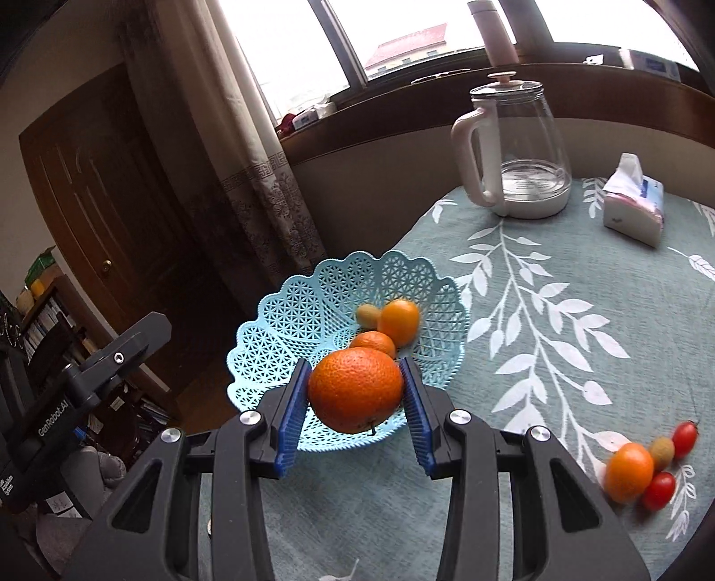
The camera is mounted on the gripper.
Q1. So how far away from us is the bench at [559, 358] in this picture (centimetres)? Tell me briefly.
A1. The depth is 18 cm.

Q2. how far away is the large round orange at [355, 390] from the camera in this shot
(Unit: centimetres) Tell me briefly.
A2. Roughly 10 cm from the viewpoint.

Q3. the surface at [486, 153] further from lens than the surface at [488, 398]
(Y/N)
A3. Y.

Q4. Check whether the distance from the camera to the surface at [313, 90] exceeds 30 cm. (Y/N)
A4. Y.

Q5. Nearer to camera: the pale blue lattice plastic basket at [286, 331], or the surface at [264, 141]? Tell me briefly.
A5. The pale blue lattice plastic basket at [286, 331] sits closer.

Q6. How far does the bench at [559, 358] sit from the pale blue lattice plastic basket at [286, 331] (centimetres)? Tell me briefly.
A6. Straight line: 27 cm.

Q7. What depth does the camera see the surface at [366, 111] at (centimetres)? Tell me briefly.
A7. Roughly 60 cm from the viewpoint.

